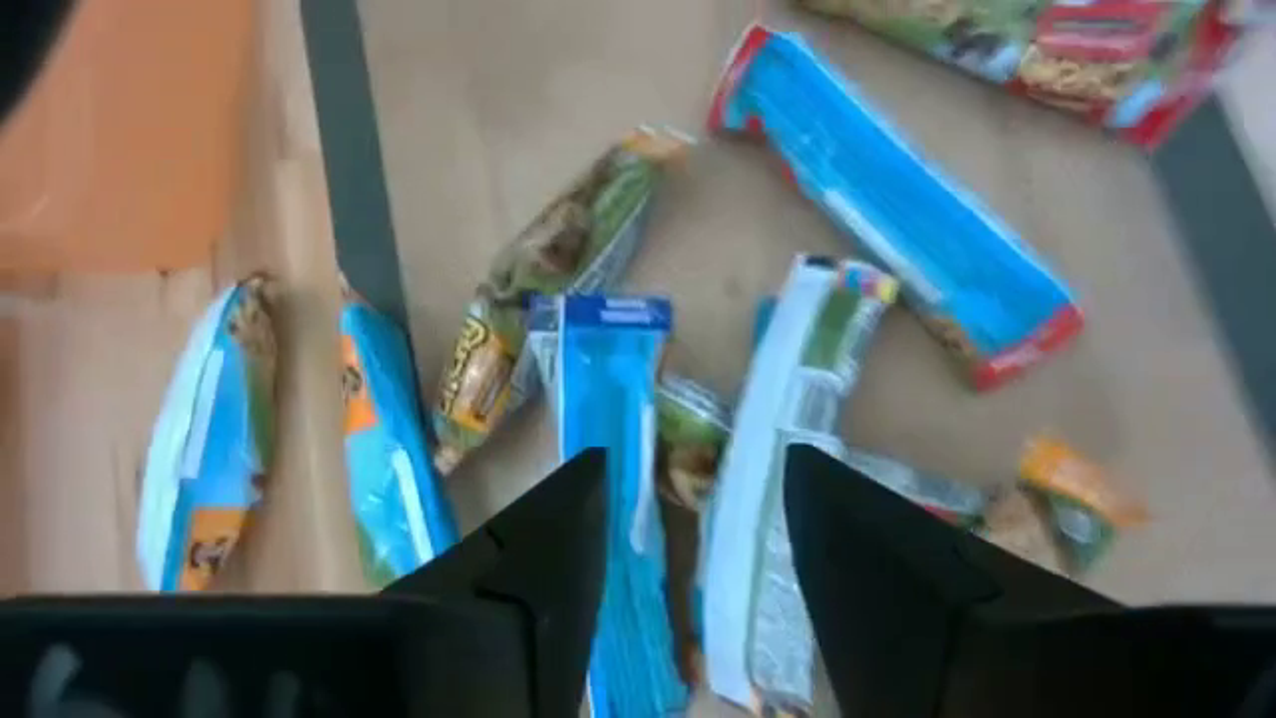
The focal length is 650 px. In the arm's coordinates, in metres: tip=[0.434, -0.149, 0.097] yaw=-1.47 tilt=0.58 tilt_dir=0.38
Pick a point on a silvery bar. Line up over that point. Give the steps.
Silvery bar: at (766, 479)
Where the gripper would land: (728, 486)
Error right in the picture ≈ 0.010 m
Error up in the picture ≈ 0.001 m
Picture right, in the arm's axes = (cos(yaw), sin(yaw)) = (cos(-1.47), sin(-1.47)) = (0.101, -0.995)
Picture up, in the arm's axes = (-sin(yaw), cos(yaw)) = (0.995, 0.101)
Move = error right × picture right + error up × picture up = 0.010 × (0.101, -0.995) + 0.001 × (0.995, 0.101) = (0.002, -0.010) m
Goal = tip + move = (0.434, -0.149) + (0.002, -0.010) = (0.436, -0.159) m
Distance to move = √(0.002² + (-0.010)²) = 0.010 m
Lined up before moving (within 0.02 m)? 0.010 < 0.02, so yes
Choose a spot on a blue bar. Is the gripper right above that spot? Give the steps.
Blue bar: at (607, 431)
Where the gripper would land: (728, 486)
Error right in the picture ≈ -0.033 m
Error up in the picture ≈ 0.015 m
Picture right, in the arm's axes = (cos(yaw), sin(yaw)) = (cos(-1.47), sin(-1.47)) = (0.101, -0.995)
Picture up, in the arm's axes = (-sin(yaw), cos(yaw)) = (0.995, 0.101)
Move = error right × picture right + error up × picture up = -0.033 × (0.101, -0.995) + 0.015 × (0.995, 0.101) = (0.012, 0.034) m
Goal = tip + move = (0.434, -0.149) + (0.012, 0.034) = (0.446, -0.115) m
Distance to move = √(0.012² + 0.034²) = 0.036 m
Lined up (within 0.02 m)? 0.036 ≥ 0.02, so no
